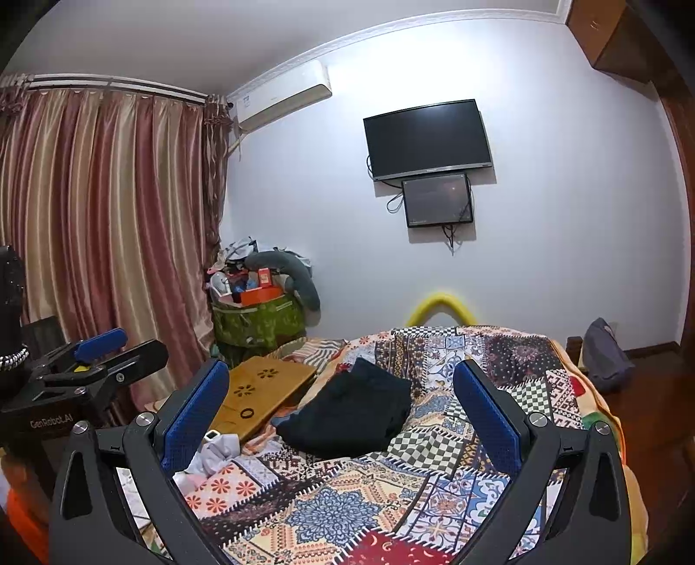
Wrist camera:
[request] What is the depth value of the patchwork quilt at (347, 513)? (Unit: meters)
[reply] 0.27 metres
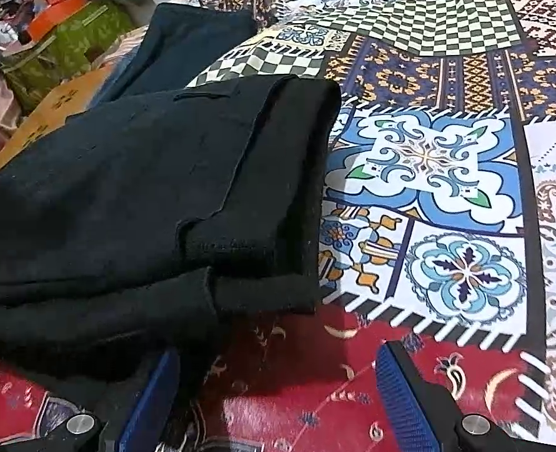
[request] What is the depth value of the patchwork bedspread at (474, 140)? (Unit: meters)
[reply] 0.25 metres
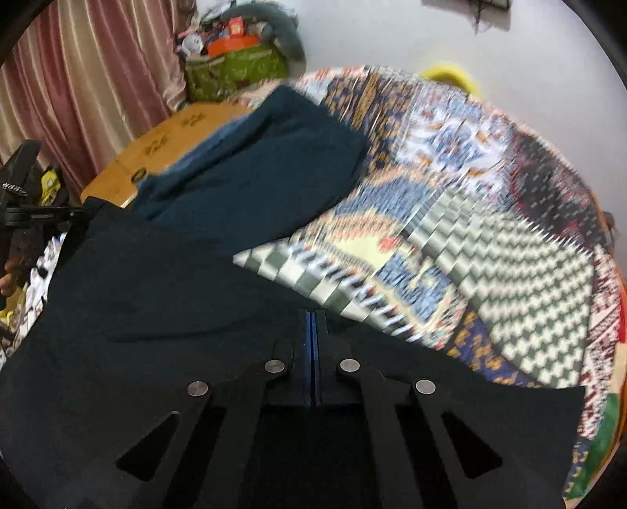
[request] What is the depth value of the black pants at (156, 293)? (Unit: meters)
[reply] 0.16 metres
